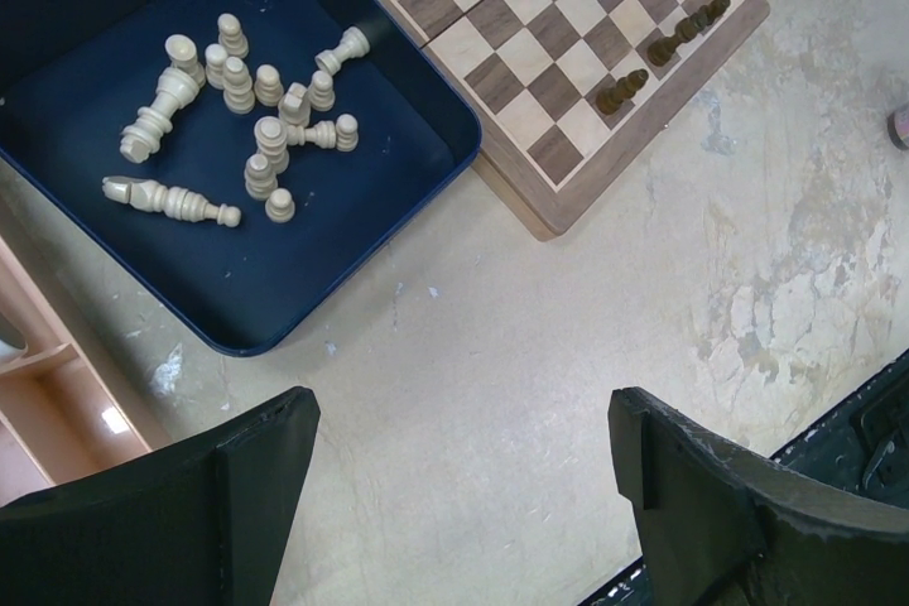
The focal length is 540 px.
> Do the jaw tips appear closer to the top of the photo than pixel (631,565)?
Yes.
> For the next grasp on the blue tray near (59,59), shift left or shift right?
I'd say left.
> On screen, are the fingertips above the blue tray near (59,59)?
No.
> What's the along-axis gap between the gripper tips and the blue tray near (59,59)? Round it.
Estimated 20cm.
